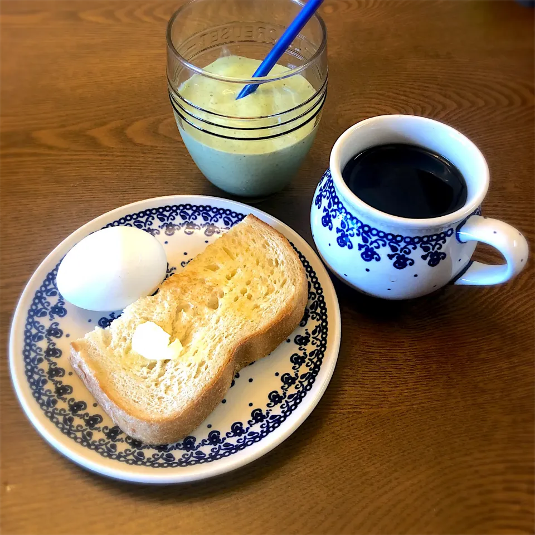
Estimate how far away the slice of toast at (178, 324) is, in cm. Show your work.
Edges: (103, 408), (303, 264)
Physical span ≈ 12.7 cm
Span in pixels = √((303 - 103)² + (408 - 264)²) = 246 px
Focal length ≈ 560 px
Distance from the camera = focal length · physical span / span in pixels = 560 · 12.7 / 246 = 28.9 cm
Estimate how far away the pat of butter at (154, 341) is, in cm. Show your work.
Edges: (135, 330), (177, 358)
Physical span ≈ 2.6 cm
Span in pixels = √((177 - 135)² + (358 - 330)²) = 50 px
Distance from the camera = focal length · physical span / span in pixels = 560 · 2.6 / 50 = 29.1 cm
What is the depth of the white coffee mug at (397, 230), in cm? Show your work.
Edges: (312, 236), (524, 237)
Physical span ≈ 10.2 cm
Span in pixels = √((524 - 312)² + (237 - 236)²) = 212 px
Distance from the camera = focal length · physical span / span in pixels = 560 · 10.2 / 212 = 26.9 cm
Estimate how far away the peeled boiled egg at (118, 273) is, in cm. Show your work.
Edges: (58, 268), (167, 268)
Physical span ≈ 5.6 cm
Span in pixels = 167 - 58 = 109 px
Distance from the camera = focal length · physical span / span in pixels = 560 · 5.6 / 109 = 28.8 cm
